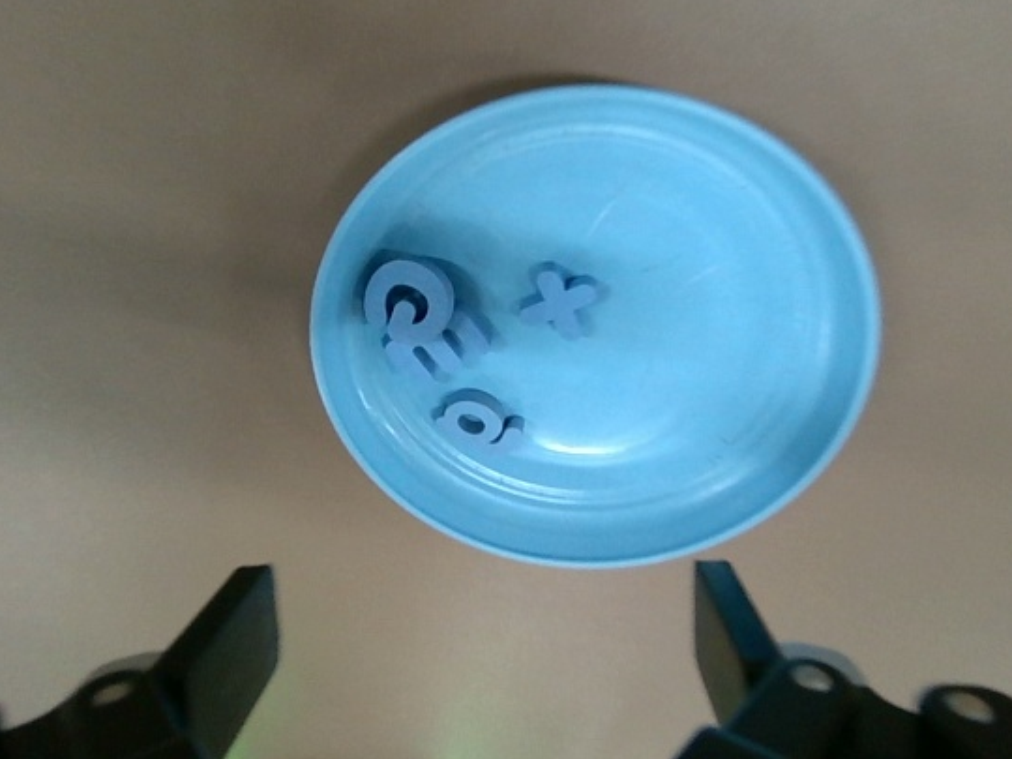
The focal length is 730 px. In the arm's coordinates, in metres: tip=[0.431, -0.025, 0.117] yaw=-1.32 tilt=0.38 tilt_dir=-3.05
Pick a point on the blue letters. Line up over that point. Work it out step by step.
Blue letters: at (463, 349)
Spot straight below the gripper: (519, 328)
Gap right in the picture ≈ -0.021 m
Gap up in the picture ≈ -0.008 m
Picture right, in the arm's axes = (cos(yaw), sin(yaw)) = (cos(-1.32), sin(-1.32)) = (0.248, -0.969)
Picture up, in the arm's axes = (-sin(yaw), cos(yaw)) = (0.969, 0.248)
Move = gap right × picture right + gap up × picture up = -0.021 × (0.248, -0.969) + (-0.008) × (0.969, 0.248) = (-0.013, 0.018) m
Target = tip + move = (0.431, -0.025) + (-0.013, 0.018) = (0.418, -0.007) m
Length of the move = √((-0.013)² + 0.018²) = 0.022 m
Lined up to begin with (within 0.02 m)? 0.022 ≥ 0.02, so no
